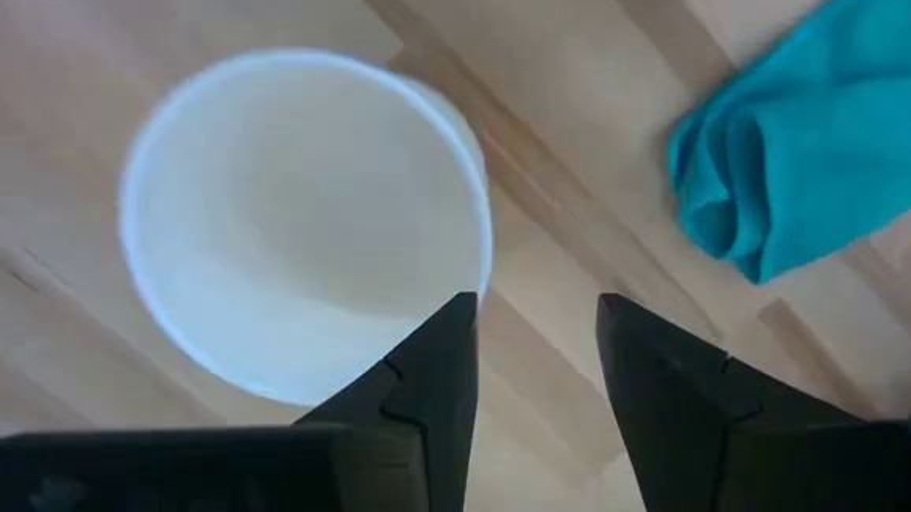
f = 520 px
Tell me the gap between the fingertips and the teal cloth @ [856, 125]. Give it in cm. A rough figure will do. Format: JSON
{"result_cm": 15}
